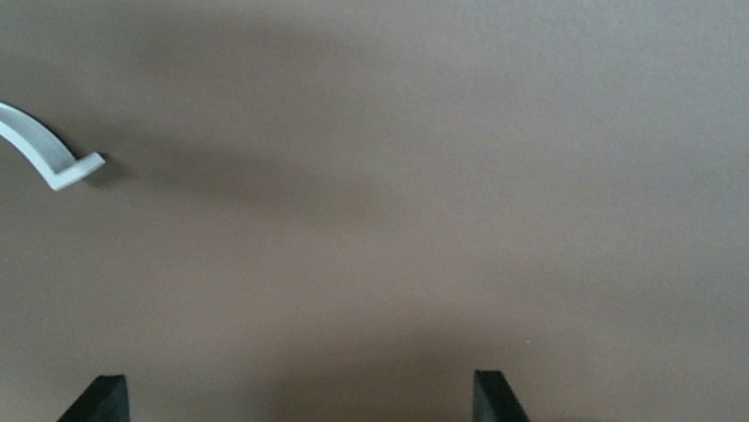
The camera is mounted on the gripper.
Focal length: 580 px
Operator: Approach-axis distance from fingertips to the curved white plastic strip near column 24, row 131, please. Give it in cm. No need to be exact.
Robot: 18 cm
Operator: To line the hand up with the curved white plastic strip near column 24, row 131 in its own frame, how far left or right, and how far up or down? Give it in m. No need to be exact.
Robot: left: 0.18 m and up: 0.07 m
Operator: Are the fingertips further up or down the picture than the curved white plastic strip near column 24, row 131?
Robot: down
